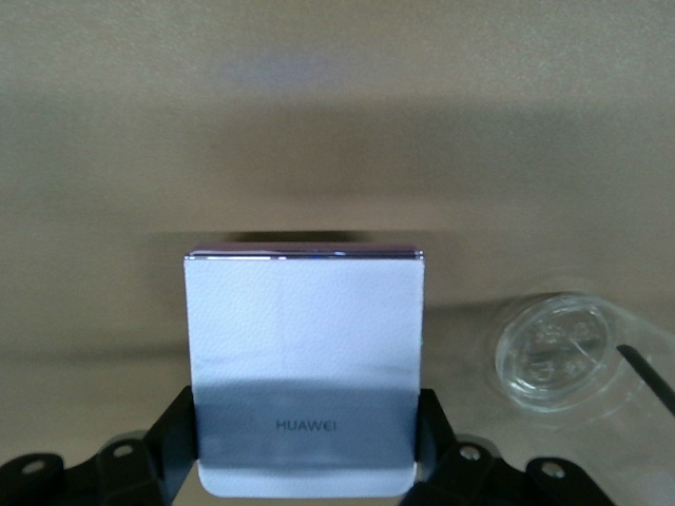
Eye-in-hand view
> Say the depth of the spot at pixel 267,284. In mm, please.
128 millimeters.
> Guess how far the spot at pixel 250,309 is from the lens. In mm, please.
129 millimeters.
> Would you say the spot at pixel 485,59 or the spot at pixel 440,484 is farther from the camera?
The spot at pixel 485,59.
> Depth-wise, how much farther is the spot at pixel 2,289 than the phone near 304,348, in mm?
23 millimeters.
